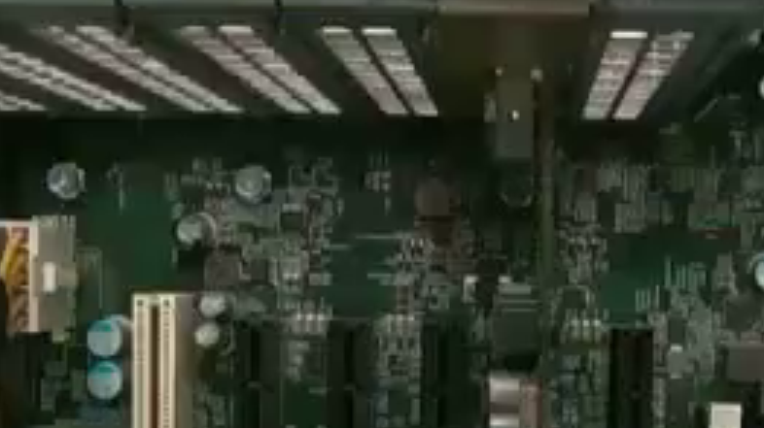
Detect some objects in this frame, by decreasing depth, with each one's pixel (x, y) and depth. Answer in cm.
- blue capacitor: [106, 339]; 24.9 cm
- blue capacitor: [103, 382]; 24.9 cm

